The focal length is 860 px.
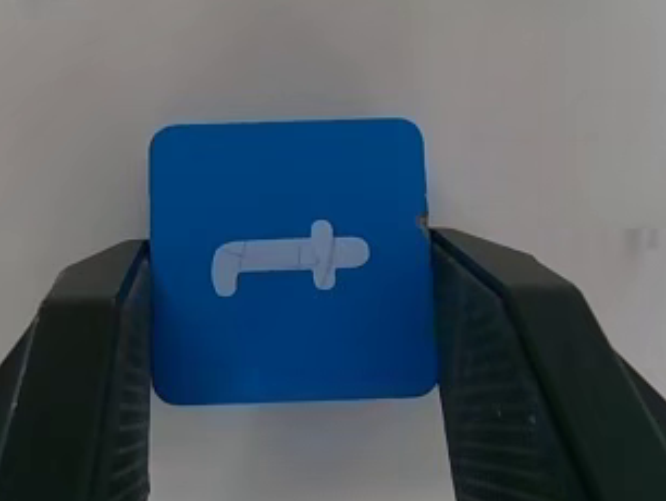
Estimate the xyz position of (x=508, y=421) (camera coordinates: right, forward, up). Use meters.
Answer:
(0.014, 0.074, -0.014)

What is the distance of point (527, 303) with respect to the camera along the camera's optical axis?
7.5 centimetres

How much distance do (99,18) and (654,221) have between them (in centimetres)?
8.4

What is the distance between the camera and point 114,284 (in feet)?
0.259

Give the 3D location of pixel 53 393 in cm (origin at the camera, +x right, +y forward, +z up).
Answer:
(-2.2, 6.7, -1.1)

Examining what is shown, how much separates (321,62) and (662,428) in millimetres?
74

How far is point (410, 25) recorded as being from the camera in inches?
4.96

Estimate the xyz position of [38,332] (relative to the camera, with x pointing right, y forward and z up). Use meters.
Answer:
(-0.025, 0.072, -0.007)

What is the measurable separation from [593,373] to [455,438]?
24 mm

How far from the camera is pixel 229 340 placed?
0.305 feet

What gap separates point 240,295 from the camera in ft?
0.307

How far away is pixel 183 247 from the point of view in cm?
9.4

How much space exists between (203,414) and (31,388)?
44 millimetres

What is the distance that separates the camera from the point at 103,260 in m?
0.087

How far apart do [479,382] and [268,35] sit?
0.064 meters

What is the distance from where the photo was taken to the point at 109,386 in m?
0.068

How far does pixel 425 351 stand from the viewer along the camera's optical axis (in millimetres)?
96

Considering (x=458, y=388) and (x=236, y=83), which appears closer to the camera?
(x=458, y=388)
